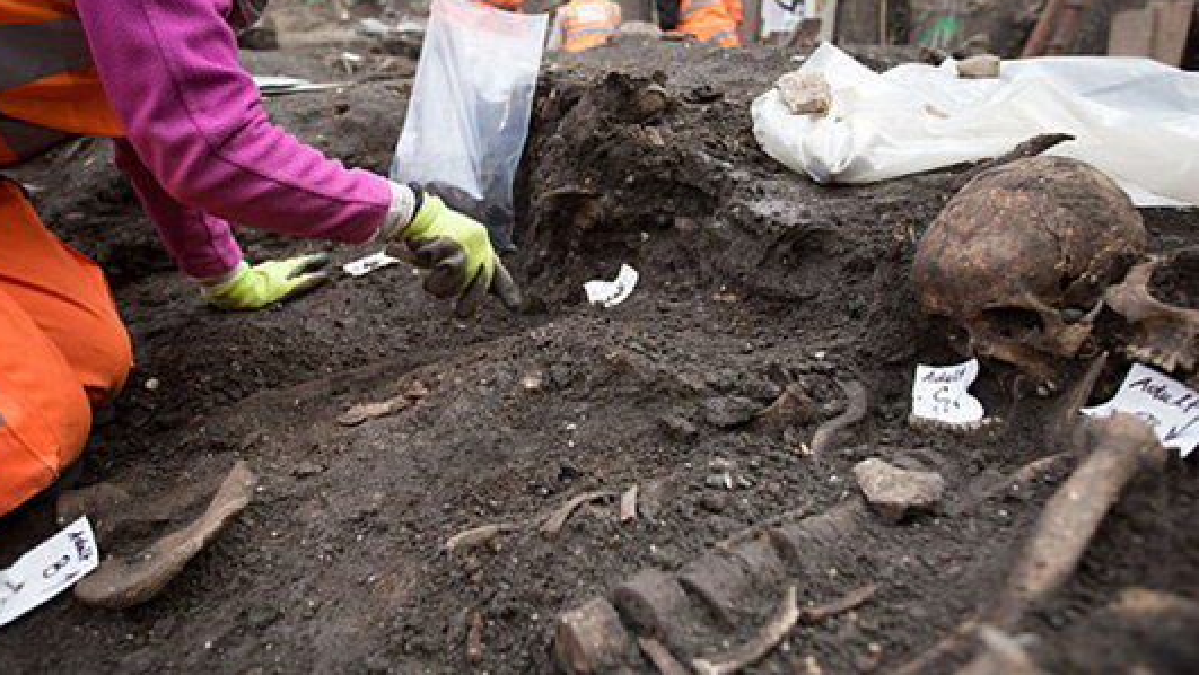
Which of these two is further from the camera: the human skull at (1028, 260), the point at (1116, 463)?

The human skull at (1028, 260).

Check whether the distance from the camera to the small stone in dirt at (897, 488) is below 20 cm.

Nope.

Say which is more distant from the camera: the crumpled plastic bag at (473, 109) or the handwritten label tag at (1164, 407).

The crumpled plastic bag.

